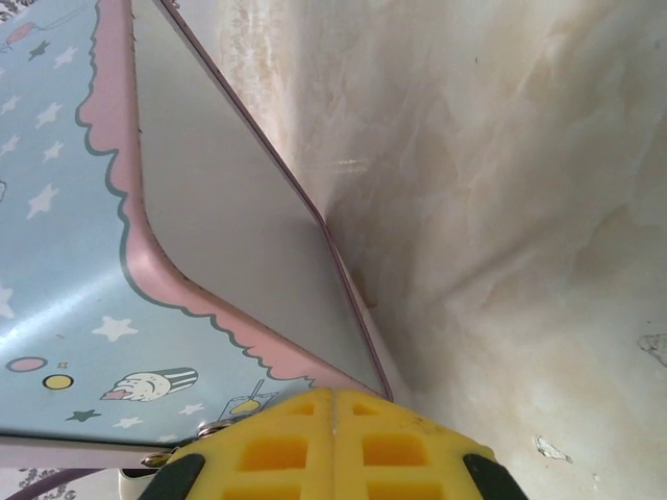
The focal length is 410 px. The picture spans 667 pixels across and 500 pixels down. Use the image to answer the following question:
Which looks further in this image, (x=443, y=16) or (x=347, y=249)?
(x=347, y=249)

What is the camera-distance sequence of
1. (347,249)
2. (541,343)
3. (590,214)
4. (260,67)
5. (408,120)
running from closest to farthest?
(590,214), (541,343), (408,120), (347,249), (260,67)

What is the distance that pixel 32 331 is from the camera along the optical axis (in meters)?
0.061

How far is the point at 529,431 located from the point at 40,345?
12.8 centimetres

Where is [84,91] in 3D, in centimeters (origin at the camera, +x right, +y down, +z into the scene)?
(-4.9, -3.2, 8.0)

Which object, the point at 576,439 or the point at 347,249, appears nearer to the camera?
the point at 576,439

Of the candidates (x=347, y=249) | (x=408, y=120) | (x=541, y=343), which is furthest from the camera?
(x=347, y=249)

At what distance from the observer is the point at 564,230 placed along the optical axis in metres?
0.100

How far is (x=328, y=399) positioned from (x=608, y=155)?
0.079m

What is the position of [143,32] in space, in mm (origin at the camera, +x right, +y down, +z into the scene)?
(-45, -53, 97)

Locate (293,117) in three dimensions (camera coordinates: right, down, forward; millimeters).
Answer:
(-28, -95, 283)

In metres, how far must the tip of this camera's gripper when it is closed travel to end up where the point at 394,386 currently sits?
0.123

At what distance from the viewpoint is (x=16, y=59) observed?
10.1cm

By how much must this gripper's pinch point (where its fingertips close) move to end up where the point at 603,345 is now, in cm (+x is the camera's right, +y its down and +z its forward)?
(6.3, -1.4, 0.3)

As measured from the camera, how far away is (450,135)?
13.4 cm

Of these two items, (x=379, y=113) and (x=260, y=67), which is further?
(x=260, y=67)

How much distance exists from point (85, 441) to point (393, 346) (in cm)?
13.9

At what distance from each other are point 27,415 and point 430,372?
139mm

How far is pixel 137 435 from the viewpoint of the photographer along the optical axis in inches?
3.77

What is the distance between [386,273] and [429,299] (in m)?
0.035

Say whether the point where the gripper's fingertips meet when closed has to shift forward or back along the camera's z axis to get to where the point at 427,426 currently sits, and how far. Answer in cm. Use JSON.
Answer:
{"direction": "back", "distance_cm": 2.1}

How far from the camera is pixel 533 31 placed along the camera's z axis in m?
0.099

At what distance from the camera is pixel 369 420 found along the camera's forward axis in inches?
2.93

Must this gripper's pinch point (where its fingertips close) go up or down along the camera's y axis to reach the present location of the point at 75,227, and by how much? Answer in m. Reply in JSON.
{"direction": "up", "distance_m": 0.039}

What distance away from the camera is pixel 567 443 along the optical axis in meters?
0.111

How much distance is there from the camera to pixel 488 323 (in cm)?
13.3

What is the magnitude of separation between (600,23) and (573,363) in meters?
0.079
